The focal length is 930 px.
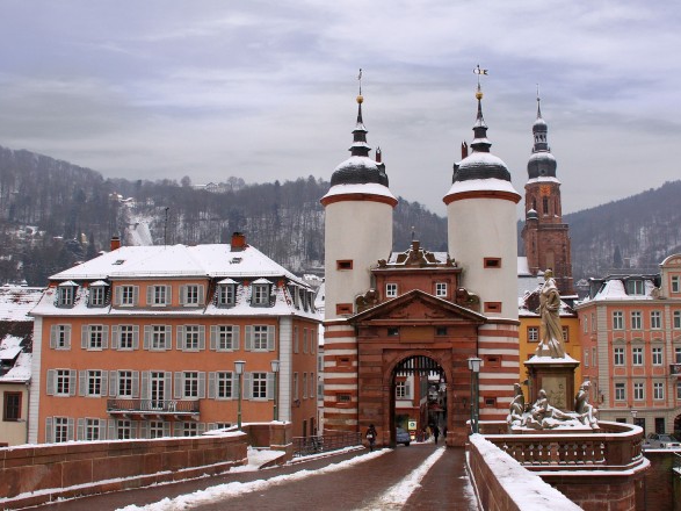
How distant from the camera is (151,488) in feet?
60.1

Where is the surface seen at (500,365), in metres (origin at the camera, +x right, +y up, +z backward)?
(8.37, -5.73, -48.45)

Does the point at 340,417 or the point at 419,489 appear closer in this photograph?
the point at 419,489

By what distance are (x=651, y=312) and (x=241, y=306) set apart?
98.4ft

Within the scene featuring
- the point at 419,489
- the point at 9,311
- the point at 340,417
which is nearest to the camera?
the point at 419,489

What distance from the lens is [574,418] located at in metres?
27.5

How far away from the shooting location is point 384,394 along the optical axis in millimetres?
48671

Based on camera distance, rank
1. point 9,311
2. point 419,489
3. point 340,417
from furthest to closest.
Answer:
point 9,311 > point 340,417 > point 419,489

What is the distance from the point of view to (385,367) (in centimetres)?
4883

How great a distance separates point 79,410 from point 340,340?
1529 cm

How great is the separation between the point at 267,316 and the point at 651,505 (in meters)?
22.1

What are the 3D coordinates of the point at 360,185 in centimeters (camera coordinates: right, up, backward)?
(112, 396, -5249)

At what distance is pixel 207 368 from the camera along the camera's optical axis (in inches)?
2036

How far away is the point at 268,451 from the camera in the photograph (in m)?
29.0

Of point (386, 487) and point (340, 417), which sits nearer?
point (386, 487)

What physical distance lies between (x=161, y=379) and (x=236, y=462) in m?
28.8

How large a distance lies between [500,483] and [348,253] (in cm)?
4151

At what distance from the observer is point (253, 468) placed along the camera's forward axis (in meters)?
25.1

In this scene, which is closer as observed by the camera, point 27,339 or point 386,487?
point 386,487

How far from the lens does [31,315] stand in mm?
53751

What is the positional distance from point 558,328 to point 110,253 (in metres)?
36.3

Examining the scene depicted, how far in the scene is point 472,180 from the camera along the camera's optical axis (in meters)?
52.0

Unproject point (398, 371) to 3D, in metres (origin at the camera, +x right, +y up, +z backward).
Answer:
(3.08, -6.13, -49.40)
